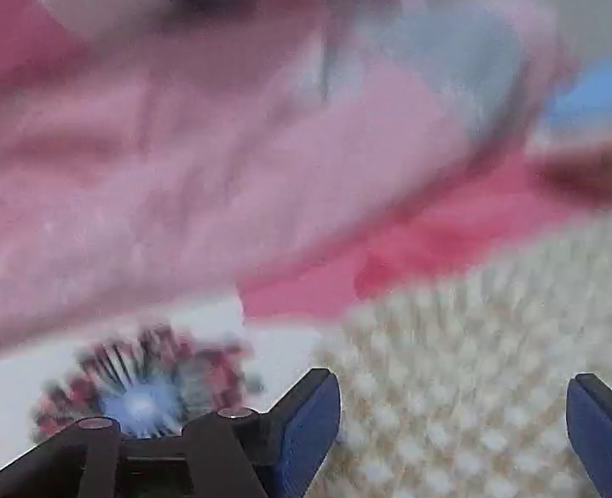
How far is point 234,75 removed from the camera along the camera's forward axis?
52.2 centimetres

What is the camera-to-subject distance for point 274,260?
42.7 centimetres

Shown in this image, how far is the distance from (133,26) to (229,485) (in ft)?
1.593

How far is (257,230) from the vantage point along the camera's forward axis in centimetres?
43.4

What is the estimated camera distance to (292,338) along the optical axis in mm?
360

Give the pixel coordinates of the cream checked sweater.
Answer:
(534, 349)

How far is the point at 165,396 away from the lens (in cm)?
33.0

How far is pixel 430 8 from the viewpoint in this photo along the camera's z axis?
0.614m

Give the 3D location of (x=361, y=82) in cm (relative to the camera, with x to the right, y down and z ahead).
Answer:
(4.5, -14.2, 53.5)

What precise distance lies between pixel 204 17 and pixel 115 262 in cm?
24.8

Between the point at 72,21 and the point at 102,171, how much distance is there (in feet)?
0.415

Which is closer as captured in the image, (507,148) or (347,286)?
(347,286)

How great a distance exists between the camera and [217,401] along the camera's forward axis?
321 mm

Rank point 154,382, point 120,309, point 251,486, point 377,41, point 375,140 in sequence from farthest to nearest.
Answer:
point 377,41
point 375,140
point 120,309
point 154,382
point 251,486

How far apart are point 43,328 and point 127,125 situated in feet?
0.588

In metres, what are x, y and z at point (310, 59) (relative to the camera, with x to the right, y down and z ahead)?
(0.000, -0.163, 0.539)

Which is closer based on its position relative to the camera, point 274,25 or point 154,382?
point 154,382

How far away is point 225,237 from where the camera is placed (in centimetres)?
42.9
